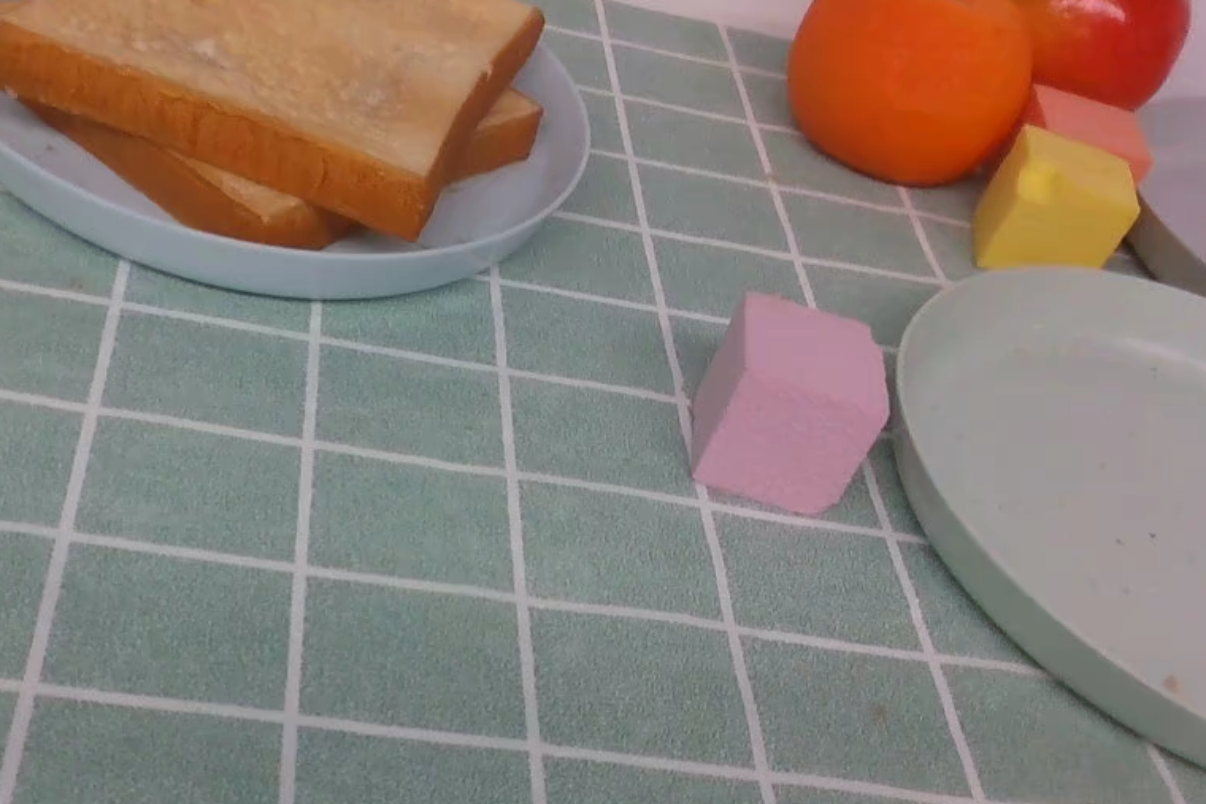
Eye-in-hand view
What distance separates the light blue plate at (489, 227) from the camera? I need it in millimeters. About 388 mm.
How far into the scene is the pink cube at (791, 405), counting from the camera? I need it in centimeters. It's roughly 32.2 cm from the lens.
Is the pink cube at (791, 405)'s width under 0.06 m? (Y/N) Y
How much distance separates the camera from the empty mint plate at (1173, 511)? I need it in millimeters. Somewhere near 371 mm.
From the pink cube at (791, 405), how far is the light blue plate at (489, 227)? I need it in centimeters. Roughly 10.8 cm.
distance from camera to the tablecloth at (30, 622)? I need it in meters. The tablecloth at (30, 622) sits about 0.266 m away.
